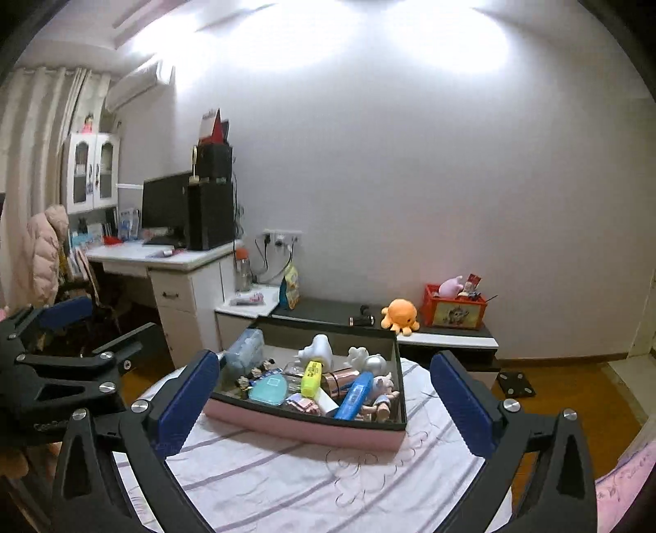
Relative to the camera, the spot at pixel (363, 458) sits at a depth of 0.26m.
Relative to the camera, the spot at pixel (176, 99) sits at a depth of 1.31m.
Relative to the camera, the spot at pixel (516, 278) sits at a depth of 1.23m.
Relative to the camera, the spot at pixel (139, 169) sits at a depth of 1.56m.
